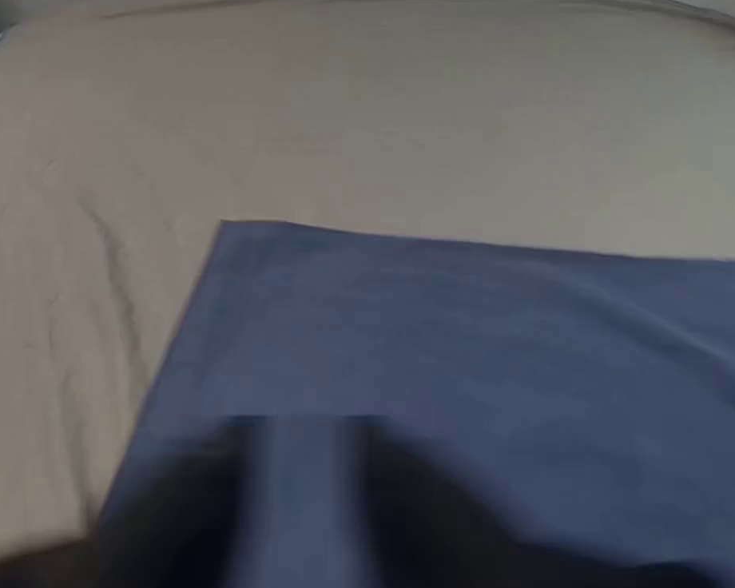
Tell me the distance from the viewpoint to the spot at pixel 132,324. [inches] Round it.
About 9 in.
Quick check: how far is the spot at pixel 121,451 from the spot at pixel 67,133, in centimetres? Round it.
Looks like 33 cm.
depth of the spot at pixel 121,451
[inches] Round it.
About 7 in from the camera.
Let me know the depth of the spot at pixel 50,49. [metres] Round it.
0.51 m or so.
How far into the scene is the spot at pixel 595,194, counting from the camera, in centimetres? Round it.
Its depth is about 29 cm.
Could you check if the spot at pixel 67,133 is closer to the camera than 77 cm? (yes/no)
Yes
